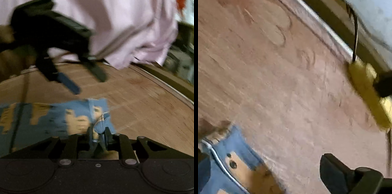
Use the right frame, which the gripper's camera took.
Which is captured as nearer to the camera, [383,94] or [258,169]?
[258,169]

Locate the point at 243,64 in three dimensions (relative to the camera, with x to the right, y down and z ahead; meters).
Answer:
(-0.059, -0.038, 0.281)

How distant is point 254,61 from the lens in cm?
29.6

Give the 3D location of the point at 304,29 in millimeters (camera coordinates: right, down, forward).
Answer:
(18, -117, 421)

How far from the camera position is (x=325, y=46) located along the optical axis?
1.495 ft

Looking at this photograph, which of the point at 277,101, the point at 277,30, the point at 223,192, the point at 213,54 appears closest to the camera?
the point at 223,192

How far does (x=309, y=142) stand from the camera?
318mm

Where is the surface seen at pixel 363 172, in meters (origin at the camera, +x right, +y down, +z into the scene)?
(0.029, 0.032, 0.100)

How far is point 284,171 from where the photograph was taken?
0.27m

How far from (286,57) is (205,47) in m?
0.13

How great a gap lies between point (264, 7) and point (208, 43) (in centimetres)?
13.8

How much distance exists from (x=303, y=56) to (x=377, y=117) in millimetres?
225

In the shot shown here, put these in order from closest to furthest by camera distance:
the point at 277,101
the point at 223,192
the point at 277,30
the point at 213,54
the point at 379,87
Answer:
the point at 223,192
the point at 213,54
the point at 277,101
the point at 277,30
the point at 379,87

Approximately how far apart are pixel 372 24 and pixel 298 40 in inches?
79.11

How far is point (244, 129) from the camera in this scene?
9.74 inches

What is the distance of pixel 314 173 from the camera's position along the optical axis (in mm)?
302

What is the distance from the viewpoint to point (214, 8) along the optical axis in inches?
10.97

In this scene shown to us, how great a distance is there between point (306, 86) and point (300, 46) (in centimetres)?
7.0

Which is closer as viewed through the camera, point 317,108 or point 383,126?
point 317,108

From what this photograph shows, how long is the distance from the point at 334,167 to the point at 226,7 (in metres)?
0.26

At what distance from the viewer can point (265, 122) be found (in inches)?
10.80

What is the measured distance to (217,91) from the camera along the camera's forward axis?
24.0 centimetres

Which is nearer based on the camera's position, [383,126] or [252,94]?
[252,94]
